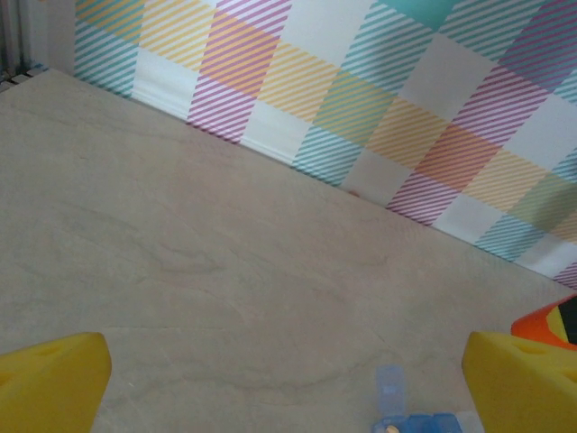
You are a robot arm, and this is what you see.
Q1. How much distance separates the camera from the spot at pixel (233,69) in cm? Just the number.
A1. 48.7

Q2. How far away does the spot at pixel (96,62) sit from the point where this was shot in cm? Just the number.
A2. 50.3

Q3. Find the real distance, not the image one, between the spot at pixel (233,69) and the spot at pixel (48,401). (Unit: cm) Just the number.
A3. 48.2

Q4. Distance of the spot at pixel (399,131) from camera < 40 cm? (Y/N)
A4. N.

